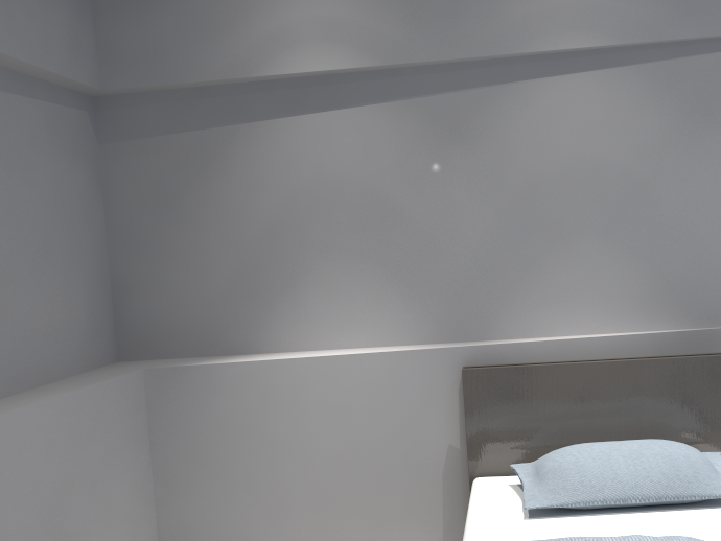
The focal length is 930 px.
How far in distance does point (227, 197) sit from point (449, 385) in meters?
1.18

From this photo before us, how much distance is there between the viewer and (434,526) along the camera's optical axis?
11.7 feet

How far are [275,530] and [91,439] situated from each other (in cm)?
83

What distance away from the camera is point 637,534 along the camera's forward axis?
2616mm

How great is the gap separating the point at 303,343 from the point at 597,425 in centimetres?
121

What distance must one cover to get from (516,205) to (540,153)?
22cm

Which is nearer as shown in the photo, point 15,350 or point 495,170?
point 15,350

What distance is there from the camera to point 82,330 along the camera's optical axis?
3624 millimetres

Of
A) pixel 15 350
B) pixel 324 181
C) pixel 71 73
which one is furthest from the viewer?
pixel 324 181

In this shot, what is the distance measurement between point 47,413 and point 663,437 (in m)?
2.13

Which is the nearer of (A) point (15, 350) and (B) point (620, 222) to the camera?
(A) point (15, 350)

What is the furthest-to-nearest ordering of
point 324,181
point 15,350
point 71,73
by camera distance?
point 324,181 → point 71,73 → point 15,350

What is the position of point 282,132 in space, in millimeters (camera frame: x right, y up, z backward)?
(-311, 555, -3761)

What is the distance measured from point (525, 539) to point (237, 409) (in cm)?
135

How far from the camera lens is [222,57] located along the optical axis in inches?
145

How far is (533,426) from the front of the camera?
3411mm

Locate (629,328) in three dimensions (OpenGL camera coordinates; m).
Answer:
(1.05, -0.23, -3.56)

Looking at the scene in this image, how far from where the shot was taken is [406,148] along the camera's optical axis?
12.1ft

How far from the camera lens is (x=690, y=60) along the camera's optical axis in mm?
3490

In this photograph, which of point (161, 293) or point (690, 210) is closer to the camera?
point (690, 210)

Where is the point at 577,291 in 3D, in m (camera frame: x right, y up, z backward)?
(0.85, -0.08, -3.59)

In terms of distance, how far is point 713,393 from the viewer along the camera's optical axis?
330cm

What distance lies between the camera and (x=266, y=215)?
149 inches
